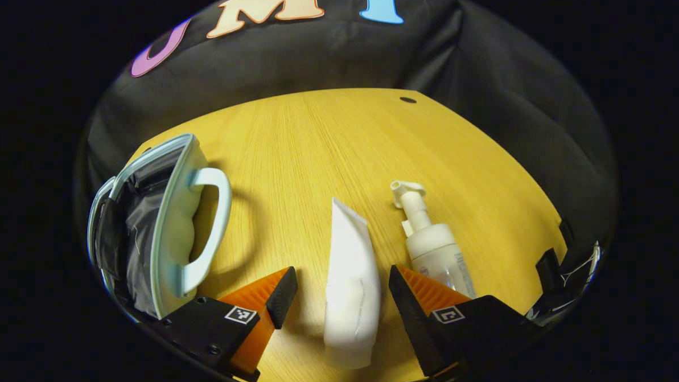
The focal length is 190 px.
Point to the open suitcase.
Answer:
[160, 226]

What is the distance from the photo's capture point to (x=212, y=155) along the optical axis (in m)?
0.273

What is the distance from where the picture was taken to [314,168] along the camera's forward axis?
0.807ft

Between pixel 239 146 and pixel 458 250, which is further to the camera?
pixel 239 146

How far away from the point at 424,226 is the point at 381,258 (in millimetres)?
53

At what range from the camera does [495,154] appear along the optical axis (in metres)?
0.301

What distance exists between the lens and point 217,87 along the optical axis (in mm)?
388

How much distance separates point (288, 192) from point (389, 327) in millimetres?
198

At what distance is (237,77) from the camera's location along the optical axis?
0.389 metres

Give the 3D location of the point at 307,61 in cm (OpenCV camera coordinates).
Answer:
(-10.1, -45.7, 42.1)

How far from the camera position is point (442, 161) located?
26.7cm

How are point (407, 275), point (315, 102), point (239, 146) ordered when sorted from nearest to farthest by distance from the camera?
point (407, 275)
point (239, 146)
point (315, 102)

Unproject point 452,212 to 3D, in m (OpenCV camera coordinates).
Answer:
(0.143, 0.029, 0.197)

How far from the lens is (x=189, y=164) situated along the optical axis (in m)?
0.161

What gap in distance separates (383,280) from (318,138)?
0.261m

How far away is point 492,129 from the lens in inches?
20.34

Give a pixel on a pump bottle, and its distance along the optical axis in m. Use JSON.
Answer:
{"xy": [432, 247], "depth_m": 0.130}

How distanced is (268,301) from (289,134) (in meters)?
0.301

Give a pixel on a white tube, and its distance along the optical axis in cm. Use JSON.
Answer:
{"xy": [352, 284], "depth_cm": 11.8}

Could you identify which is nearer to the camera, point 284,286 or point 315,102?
point 284,286
